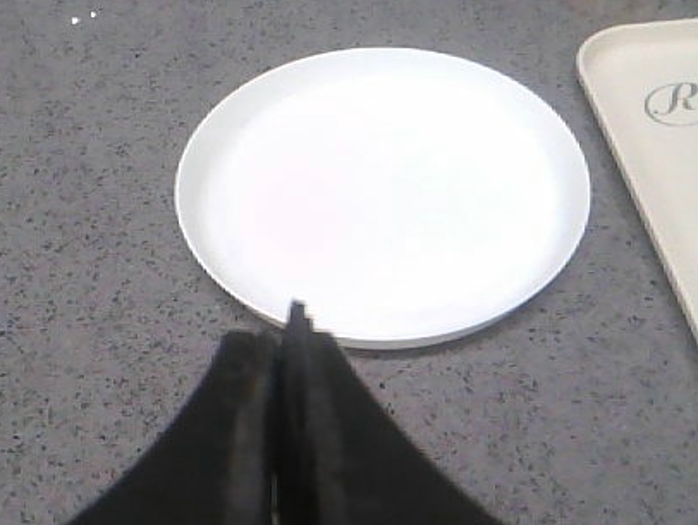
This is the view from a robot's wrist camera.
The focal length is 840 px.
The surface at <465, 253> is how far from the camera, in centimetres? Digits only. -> 37.7
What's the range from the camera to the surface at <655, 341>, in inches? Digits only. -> 13.6
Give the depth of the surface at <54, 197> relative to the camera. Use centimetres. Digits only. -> 40.9
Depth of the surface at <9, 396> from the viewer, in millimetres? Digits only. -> 336
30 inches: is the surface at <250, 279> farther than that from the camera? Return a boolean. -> False
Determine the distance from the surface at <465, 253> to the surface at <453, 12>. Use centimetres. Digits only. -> 18.7
